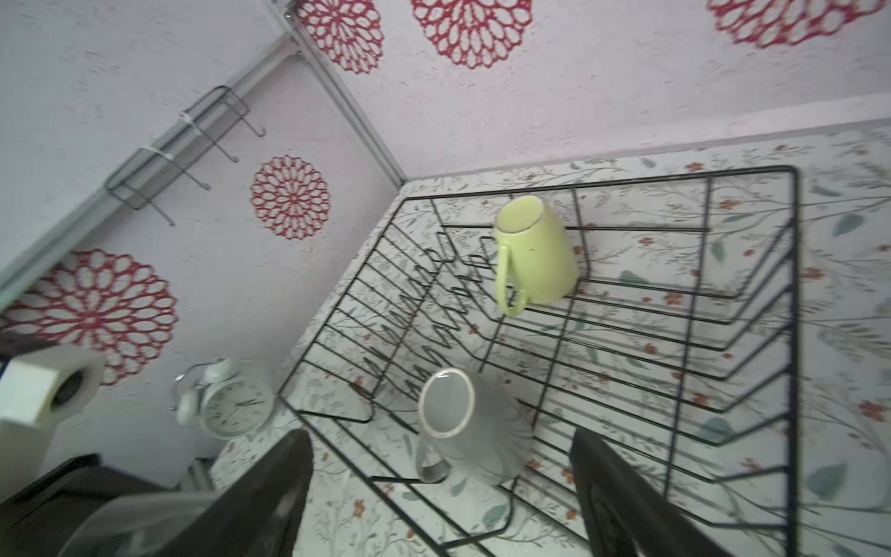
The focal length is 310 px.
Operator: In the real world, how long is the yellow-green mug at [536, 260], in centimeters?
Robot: 12.0 cm
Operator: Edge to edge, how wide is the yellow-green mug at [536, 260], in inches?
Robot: 3.3 in
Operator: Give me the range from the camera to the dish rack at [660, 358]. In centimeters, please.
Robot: 31.0 cm
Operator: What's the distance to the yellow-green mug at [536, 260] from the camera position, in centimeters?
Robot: 33.5 cm
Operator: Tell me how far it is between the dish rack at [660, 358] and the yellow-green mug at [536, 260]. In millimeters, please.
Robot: 150 mm
